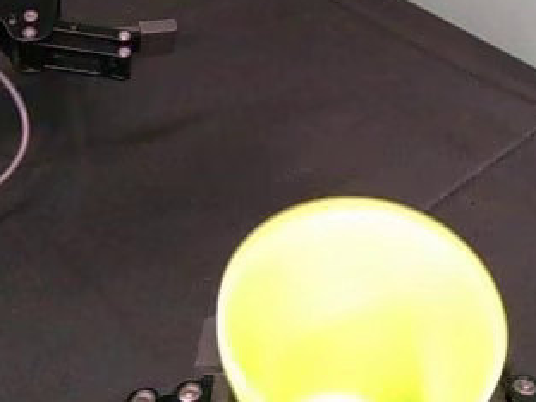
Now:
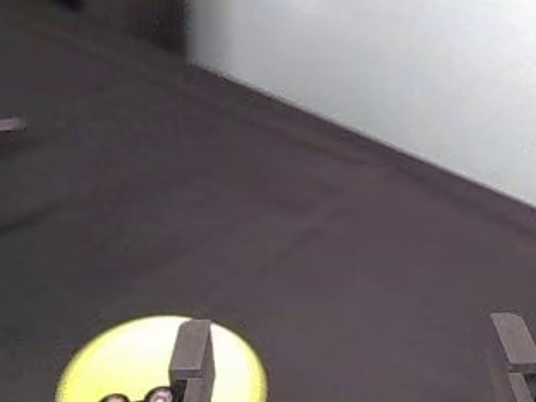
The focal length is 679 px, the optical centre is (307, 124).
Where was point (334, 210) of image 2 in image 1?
[504, 155]
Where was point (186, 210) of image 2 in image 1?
[338, 136]
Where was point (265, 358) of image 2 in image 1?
hidden
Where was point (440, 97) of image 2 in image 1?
out of view
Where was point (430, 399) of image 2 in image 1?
out of view
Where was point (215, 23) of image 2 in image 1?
out of view
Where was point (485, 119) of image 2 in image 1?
out of view
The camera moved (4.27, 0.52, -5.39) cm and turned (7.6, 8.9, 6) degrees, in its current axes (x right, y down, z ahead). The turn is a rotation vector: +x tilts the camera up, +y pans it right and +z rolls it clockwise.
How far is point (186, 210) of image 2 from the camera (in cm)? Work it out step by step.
In image 1: (338, 136)
Lens distortion: small
Without the rotation = (338, 136) rotated by (-7.6, -8.9, -6) degrees = (238, 229)
Disparity in x = 238 - 186 = 52 px
Pixels from centre = 238 - 307 = -69 px
Depth = (focal length * move right - pixels from centre * move ahead) / disparity = (679 * 4.27 - (-69) * (-5.39)) / 52 = (2899.33 - 371.91) / 52 = 2527.42 / 52 = 48.6 cm
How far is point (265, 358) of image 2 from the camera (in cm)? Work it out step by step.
In image 1: hidden, so can't triangulate
Depth by eye ~ 37.0 cm
